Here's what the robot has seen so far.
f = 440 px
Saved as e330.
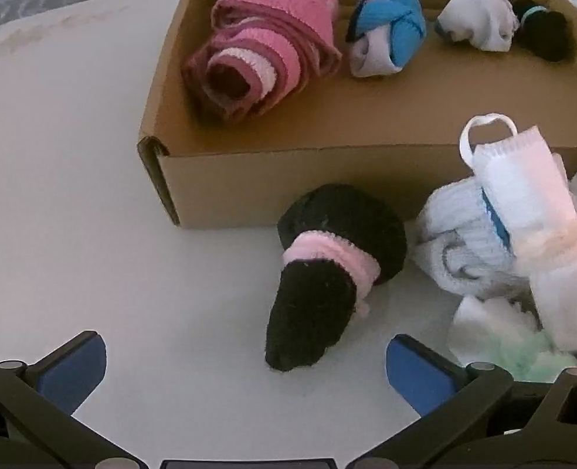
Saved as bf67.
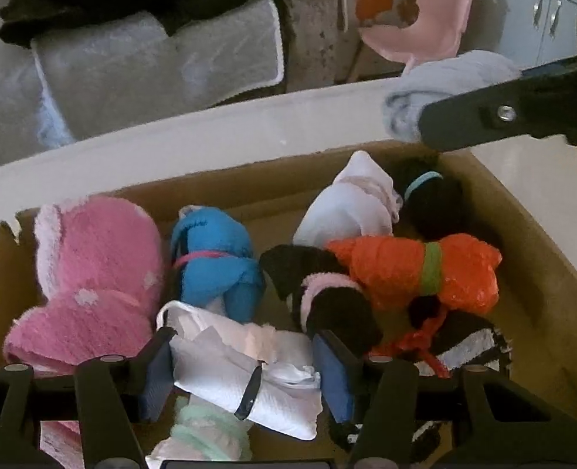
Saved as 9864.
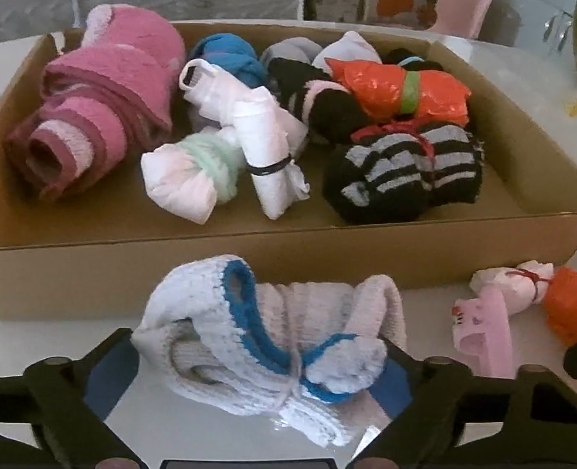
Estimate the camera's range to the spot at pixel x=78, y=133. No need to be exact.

180 mm

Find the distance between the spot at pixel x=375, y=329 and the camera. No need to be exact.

134 mm

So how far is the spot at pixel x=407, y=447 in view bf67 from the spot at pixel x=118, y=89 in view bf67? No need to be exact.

1008 mm

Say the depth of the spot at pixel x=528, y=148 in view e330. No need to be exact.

113 mm

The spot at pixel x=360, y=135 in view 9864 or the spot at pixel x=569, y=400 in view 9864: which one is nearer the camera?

the spot at pixel x=569, y=400 in view 9864

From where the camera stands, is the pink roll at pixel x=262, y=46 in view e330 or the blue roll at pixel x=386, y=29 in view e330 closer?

the pink roll

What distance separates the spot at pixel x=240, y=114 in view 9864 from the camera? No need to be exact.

202 mm

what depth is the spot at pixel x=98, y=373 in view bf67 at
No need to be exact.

92 mm

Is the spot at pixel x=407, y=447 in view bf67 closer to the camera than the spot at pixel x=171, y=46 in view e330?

yes

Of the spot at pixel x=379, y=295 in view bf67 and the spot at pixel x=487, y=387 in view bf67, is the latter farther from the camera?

no

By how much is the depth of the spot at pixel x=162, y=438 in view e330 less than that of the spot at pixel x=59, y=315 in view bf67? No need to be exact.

30 mm

